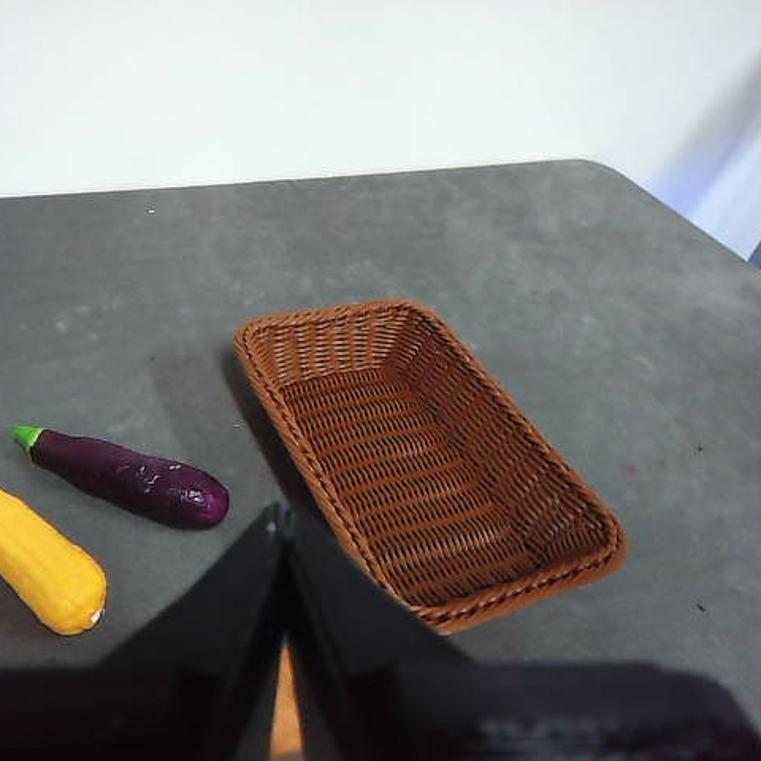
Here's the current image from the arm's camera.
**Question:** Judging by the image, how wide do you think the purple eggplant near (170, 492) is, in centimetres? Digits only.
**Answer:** 3.6

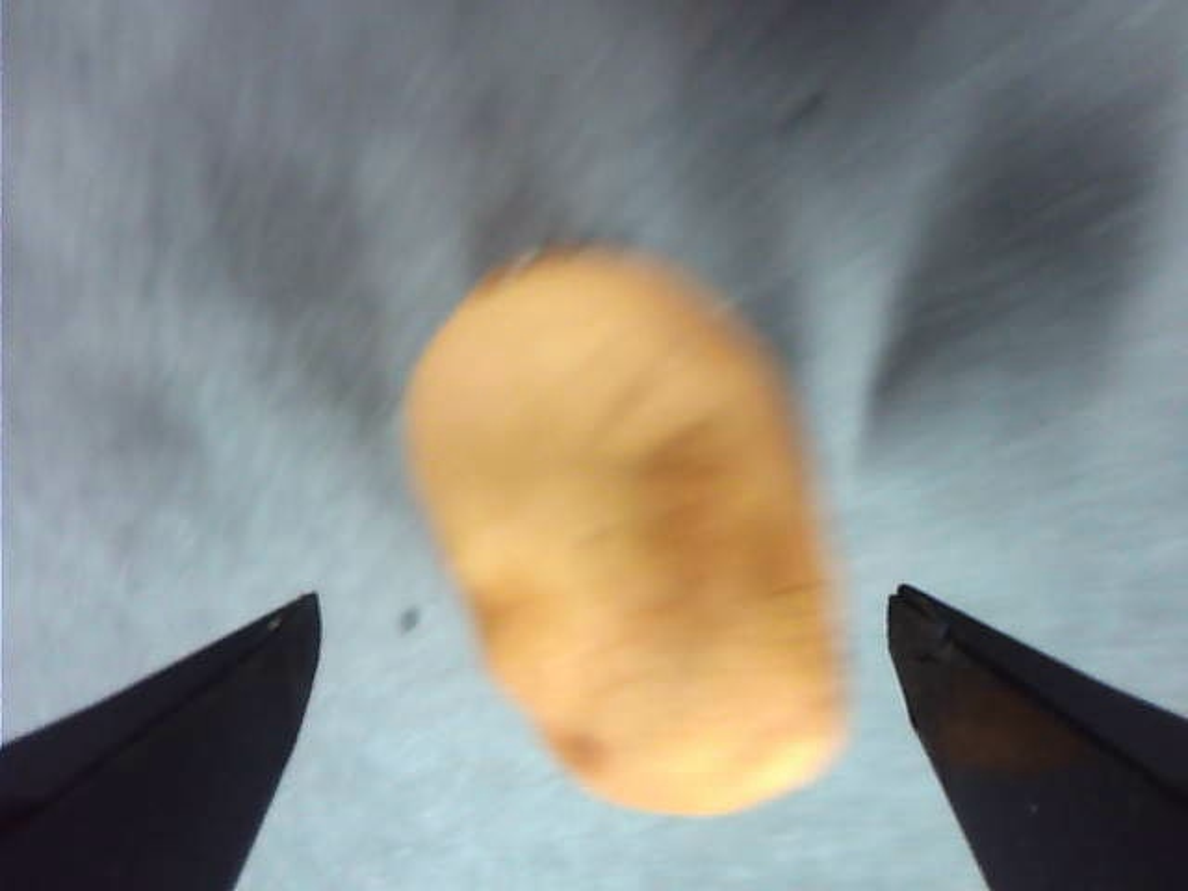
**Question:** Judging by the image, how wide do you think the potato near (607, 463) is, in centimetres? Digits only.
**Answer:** 5.4

